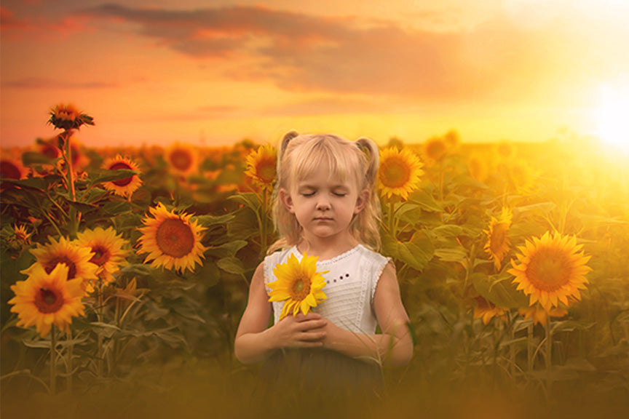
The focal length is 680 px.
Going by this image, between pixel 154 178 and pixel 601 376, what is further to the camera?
pixel 154 178

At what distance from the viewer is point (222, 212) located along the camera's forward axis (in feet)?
8.49

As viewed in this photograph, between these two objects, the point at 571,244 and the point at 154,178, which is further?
the point at 154,178

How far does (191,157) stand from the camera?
2.89 m

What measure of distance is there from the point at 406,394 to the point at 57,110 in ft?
4.56

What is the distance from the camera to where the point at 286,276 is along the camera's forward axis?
1.87m

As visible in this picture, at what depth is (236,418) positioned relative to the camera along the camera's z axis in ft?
6.38

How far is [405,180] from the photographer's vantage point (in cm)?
234

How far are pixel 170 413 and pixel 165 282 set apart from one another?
482 millimetres

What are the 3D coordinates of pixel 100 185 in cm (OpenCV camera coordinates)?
(-82, -9, 260)

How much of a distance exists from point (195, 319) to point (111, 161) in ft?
2.39

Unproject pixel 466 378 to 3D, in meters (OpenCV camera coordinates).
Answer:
(0.49, 0.54, 2.18)

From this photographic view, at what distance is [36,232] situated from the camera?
8.05 feet

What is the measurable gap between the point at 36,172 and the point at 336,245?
126 centimetres

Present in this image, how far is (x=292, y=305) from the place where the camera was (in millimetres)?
1874

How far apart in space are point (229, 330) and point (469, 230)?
35.7 inches

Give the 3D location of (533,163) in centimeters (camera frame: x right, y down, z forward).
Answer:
(84, -18, 259)

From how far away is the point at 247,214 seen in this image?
2.47 m

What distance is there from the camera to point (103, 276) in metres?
2.13

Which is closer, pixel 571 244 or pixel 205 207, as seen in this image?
pixel 571 244

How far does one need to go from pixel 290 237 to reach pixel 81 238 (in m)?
0.66
